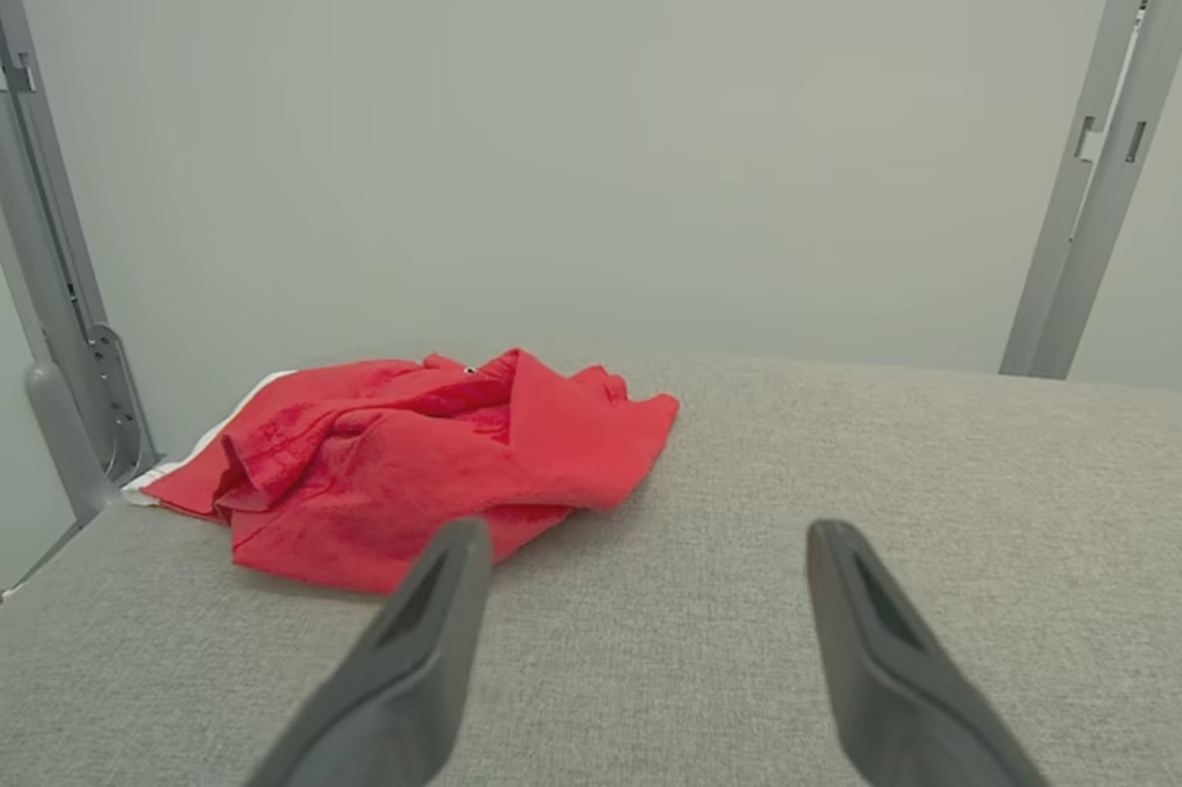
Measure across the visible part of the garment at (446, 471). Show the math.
Actual size: about 24.0 cm
Opposite edges: (148, 494), (658, 455)
Apparent size = sqrt((658 - 148)^2 + (494 - 455)^2) = 511 px
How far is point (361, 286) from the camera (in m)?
0.83
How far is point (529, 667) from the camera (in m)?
0.27
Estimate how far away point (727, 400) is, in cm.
45.2
